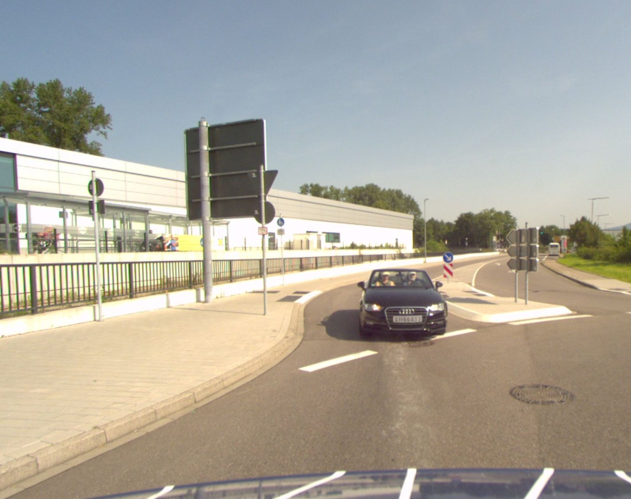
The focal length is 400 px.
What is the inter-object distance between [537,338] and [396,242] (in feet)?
201

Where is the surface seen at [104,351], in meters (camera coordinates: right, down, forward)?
(-3.41, 1.76, 7.89)

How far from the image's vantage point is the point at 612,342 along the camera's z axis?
697 centimetres

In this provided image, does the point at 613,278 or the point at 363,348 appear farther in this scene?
the point at 613,278

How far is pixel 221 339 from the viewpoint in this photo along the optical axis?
28.3 ft

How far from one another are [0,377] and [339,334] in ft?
17.5

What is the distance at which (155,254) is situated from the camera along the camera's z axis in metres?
26.1

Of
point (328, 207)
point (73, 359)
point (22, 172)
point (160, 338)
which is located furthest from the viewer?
point (328, 207)

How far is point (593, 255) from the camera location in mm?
45573

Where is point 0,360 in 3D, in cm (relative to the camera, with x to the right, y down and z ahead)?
(-467, 174, 756)

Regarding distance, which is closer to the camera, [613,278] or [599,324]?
[599,324]

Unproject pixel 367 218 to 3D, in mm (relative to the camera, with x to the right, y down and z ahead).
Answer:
(8910, -4952, 65000)

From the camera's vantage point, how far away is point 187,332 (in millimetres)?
9891

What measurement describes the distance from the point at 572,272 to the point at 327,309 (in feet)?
87.6

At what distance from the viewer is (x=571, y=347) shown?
6.73m

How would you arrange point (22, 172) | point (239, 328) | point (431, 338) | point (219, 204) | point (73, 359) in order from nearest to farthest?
point (73, 359) → point (431, 338) → point (239, 328) → point (219, 204) → point (22, 172)

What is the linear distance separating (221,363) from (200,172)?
27.0 feet

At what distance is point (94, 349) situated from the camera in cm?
805

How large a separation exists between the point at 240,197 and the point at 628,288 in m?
19.2

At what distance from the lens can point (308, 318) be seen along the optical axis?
37.8 feet

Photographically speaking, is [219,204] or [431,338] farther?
[219,204]

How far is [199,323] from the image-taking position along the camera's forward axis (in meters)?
10.6

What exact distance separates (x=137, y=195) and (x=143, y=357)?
30507mm
